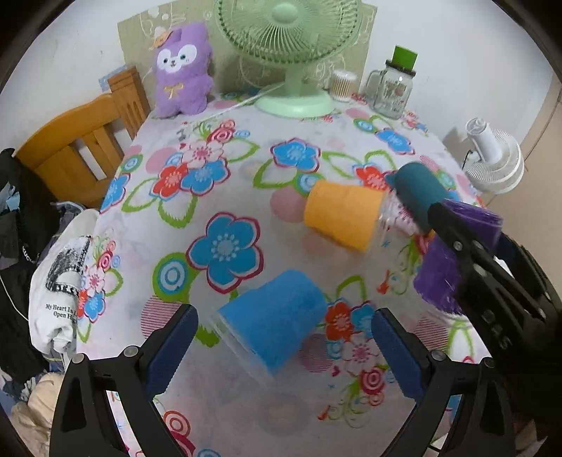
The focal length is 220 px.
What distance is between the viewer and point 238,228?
0.242 metres

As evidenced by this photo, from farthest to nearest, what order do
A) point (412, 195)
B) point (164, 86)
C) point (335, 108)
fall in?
point (335, 108) → point (164, 86) → point (412, 195)

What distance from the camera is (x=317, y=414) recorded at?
0.501 ft

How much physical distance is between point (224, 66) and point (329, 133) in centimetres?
31.4

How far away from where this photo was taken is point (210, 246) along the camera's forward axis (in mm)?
230

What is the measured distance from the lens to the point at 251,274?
21.8 centimetres

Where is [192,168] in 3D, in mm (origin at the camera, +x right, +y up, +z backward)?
(-135, 114, -289)

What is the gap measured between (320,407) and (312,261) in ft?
0.492

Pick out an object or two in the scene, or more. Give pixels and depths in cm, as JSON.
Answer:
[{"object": "floral table", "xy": [225, 218], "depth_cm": 24.8}, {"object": "toppled blue cup", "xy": [270, 327], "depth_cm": 13.5}]

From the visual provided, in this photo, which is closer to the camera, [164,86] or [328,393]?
[328,393]

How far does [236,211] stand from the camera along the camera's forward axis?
253 mm

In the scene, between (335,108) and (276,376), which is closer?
(276,376)

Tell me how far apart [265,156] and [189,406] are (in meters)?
0.330

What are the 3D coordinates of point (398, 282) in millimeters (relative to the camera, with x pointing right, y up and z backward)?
(131, -43, -217)

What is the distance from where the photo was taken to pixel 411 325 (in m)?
0.194

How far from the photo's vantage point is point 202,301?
201 mm

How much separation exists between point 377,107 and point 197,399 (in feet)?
1.992

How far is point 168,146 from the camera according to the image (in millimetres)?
318
